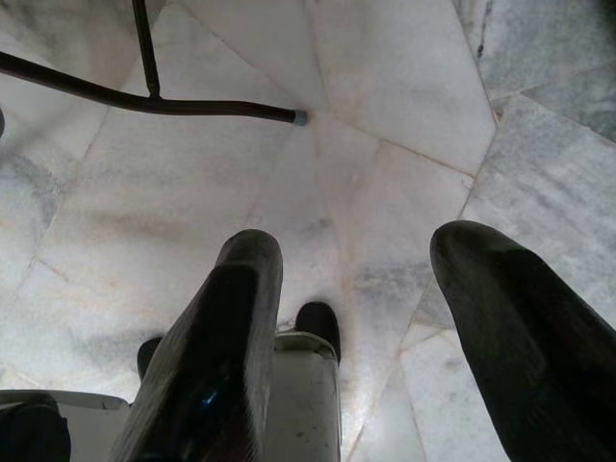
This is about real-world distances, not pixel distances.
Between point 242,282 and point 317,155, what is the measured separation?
0.603m

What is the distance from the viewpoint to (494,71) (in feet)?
2.160

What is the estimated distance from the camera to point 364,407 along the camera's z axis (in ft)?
2.022

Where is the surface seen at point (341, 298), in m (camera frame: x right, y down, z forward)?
(0.051, 0.115, 0.633)

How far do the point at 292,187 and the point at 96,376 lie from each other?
46.0 cm

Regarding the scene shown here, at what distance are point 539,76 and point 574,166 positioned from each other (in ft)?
0.536

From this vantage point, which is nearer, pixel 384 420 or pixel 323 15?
pixel 384 420

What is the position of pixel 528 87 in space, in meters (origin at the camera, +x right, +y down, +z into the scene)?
(0.370, -0.238, 0.653)

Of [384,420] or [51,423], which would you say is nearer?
[51,423]

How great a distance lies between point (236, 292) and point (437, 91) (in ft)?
2.227

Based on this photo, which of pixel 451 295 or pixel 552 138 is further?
pixel 552 138

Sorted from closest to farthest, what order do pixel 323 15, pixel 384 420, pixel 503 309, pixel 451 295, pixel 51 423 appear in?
1. pixel 503 309
2. pixel 451 295
3. pixel 51 423
4. pixel 384 420
5. pixel 323 15

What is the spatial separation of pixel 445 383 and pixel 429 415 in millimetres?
55

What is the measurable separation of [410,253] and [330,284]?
0.139m

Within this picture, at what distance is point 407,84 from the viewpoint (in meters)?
0.663

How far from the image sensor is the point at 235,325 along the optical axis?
6.2 cm

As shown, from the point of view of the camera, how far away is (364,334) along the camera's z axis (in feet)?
2.052

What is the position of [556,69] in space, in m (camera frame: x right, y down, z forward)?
(0.417, -0.267, 0.654)

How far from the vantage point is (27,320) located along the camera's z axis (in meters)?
0.674

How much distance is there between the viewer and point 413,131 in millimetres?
653

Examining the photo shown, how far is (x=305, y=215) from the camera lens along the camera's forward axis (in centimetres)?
65.0

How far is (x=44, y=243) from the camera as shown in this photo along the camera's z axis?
2.247ft

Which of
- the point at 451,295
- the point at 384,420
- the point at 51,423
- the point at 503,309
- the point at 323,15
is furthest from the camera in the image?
the point at 323,15
